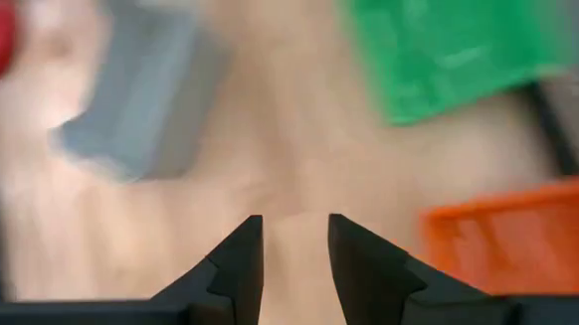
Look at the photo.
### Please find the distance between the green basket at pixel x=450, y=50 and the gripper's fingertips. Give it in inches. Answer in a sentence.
The green basket at pixel x=450, y=50 lies roughly 10.3in from the fingertips.

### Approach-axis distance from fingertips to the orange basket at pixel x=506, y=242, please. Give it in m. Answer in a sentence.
The approach depth from the fingertips to the orange basket at pixel x=506, y=242 is about 0.130m.

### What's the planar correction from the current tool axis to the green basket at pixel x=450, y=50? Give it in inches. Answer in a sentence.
To line the gripper up with the green basket at pixel x=450, y=50 in its own frame, it should move 5.8in right and 2.5in up.

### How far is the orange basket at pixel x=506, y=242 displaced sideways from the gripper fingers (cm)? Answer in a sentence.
To line the gripper up with the orange basket at pixel x=506, y=242, it needs to move 18.2cm right.

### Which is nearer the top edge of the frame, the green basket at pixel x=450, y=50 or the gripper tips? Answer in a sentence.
The green basket at pixel x=450, y=50 is nearer the top of the frame than the gripper tips.

